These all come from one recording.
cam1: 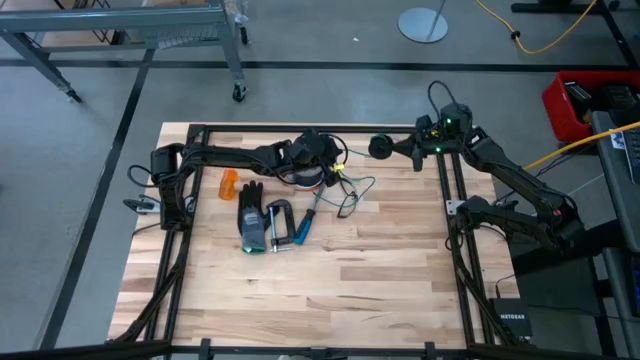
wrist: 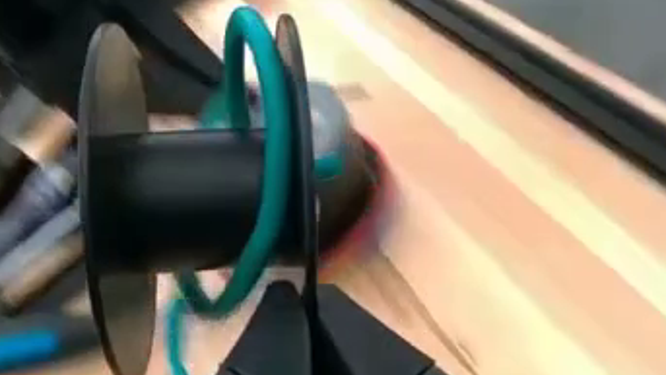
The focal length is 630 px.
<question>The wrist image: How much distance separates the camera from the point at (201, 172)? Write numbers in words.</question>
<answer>Four inches.</answer>
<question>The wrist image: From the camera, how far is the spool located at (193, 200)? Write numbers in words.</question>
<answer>Four inches.</answer>
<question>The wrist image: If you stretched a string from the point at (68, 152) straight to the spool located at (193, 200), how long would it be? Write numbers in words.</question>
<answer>Twenty inches.</answer>
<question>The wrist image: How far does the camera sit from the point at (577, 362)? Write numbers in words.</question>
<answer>Twelve inches.</answer>
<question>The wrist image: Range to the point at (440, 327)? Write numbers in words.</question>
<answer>Fourteen inches.</answer>
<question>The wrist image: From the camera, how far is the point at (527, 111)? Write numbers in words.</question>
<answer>Seventeen inches.</answer>
